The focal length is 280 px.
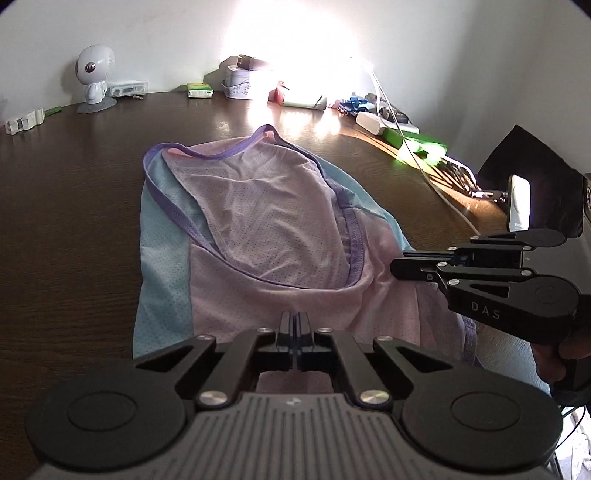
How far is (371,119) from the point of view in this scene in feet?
1.63

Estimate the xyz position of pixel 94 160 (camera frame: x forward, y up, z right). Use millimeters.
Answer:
(258, 111, -244)

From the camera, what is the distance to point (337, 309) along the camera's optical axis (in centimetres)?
18.1

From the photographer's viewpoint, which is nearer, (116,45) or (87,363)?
(87,363)

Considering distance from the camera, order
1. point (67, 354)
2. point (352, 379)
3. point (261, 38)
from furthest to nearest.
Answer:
1. point (261, 38)
2. point (67, 354)
3. point (352, 379)

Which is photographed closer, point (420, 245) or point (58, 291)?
point (58, 291)

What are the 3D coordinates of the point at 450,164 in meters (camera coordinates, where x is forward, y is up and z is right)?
(0.470, 0.174, 0.308)

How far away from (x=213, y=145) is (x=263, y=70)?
0.29 meters

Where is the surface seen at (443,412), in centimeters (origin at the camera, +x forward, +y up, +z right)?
(5.0, -3.8, 3.5)

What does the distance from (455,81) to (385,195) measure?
0.73 meters

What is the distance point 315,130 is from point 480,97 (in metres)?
0.80

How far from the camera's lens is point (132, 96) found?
0.43 m

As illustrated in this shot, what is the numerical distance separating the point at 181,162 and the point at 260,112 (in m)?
0.23

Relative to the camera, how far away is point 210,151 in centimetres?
31.3

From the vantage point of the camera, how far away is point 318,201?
0.28 metres

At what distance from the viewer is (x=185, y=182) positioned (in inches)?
10.14

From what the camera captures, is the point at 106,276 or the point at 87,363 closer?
the point at 87,363

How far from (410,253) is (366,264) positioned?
0.126 ft

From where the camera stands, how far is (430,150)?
50.2 centimetres

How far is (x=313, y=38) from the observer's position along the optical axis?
0.50m

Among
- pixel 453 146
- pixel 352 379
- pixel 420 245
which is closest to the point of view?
pixel 352 379

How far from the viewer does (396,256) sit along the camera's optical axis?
22.1cm

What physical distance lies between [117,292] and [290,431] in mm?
163
